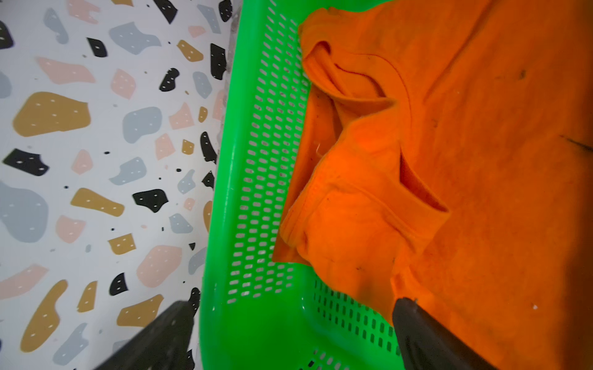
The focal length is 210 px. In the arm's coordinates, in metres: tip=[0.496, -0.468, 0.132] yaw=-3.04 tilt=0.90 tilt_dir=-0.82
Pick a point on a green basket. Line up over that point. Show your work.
Green basket: pixel (276, 321)
Where the gripper would land: (357, 279)
Gap right in the picture ≈ -0.078 m
Gap up in the picture ≈ -0.041 m
Picture right, in the arm's axes = (cos(yaw), sin(yaw)) = (cos(-3.04), sin(-3.04)) = (-0.995, -0.101)
Picture up, in the arm's axes = (-sin(yaw), cos(yaw)) = (0.101, -0.995)
Move = gap right × picture right + gap up × picture up = -0.078 × (-0.995, -0.101) + (-0.041) × (0.101, -0.995) = (0.073, 0.049) m
New position = tip + move = (0.496, -0.468) + (0.073, 0.049) = (0.569, -0.419) m
Length of the move = √(0.073² + 0.049²) = 0.088 m
Lined up to begin with (within 0.02 m)? 0.088 ≥ 0.02, so no
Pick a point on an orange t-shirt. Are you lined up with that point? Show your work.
Orange t-shirt: pixel (439, 201)
Where the gripper would land: (357, 279)
Gap right in the picture ≈ 0.058 m
Gap up in the picture ≈ 0.052 m
Picture right, in the arm's axes = (cos(yaw), sin(yaw)) = (cos(-3.04), sin(-3.04)) = (-0.995, -0.101)
Picture up, in the arm's axes = (-sin(yaw), cos(yaw)) = (0.101, -0.995)
Move = gap right × picture right + gap up × picture up = 0.058 × (-0.995, -0.101) + 0.052 × (0.101, -0.995) = (-0.052, -0.058) m
New position = tip + move = (0.496, -0.468) + (-0.052, -0.058) = (0.444, -0.526) m
Length of the move = √((-0.052)² + (-0.058)²) = 0.078 m
Lined up (within 0.02 m)? 0.078 ≥ 0.02, so no
